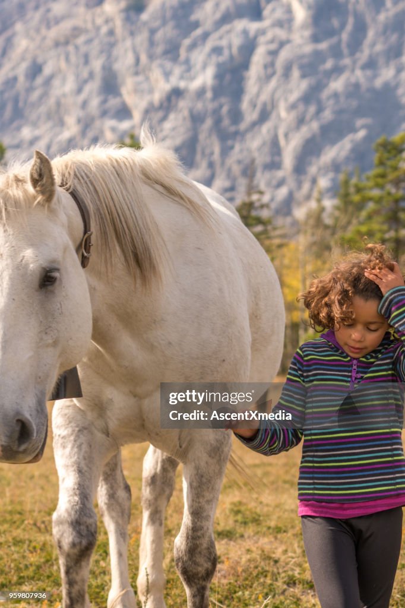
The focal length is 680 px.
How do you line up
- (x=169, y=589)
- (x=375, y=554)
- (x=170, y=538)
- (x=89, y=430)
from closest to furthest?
1. (x=375, y=554)
2. (x=89, y=430)
3. (x=169, y=589)
4. (x=170, y=538)

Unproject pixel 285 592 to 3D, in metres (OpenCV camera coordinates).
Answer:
(0.54, 1.89, 4.50)

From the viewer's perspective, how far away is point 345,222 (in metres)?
39.8

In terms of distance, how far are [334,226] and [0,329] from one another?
135ft

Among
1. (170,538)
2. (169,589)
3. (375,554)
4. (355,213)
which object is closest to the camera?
(375,554)

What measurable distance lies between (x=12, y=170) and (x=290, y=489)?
6.70 metres

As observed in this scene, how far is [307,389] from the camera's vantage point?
274 centimetres

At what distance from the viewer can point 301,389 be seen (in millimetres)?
2758

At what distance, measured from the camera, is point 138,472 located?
9.87 meters

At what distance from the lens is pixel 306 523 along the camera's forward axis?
2.57 m

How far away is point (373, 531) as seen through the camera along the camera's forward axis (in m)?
2.50

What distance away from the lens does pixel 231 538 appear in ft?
19.1

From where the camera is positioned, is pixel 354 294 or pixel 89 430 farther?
pixel 89 430

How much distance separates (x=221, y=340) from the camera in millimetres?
3402

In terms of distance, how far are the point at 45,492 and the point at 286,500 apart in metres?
2.76

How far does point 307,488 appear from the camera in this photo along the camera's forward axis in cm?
259

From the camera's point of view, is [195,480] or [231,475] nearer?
[195,480]

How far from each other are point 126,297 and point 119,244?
0.25 metres

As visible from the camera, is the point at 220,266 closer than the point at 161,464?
Yes

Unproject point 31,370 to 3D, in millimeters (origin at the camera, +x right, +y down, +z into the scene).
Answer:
(-631, 245, 2531)

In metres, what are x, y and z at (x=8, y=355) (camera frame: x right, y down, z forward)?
(-0.70, 0.18, 2.46)

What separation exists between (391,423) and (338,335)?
0.39 metres

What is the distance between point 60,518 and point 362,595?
55.2 inches
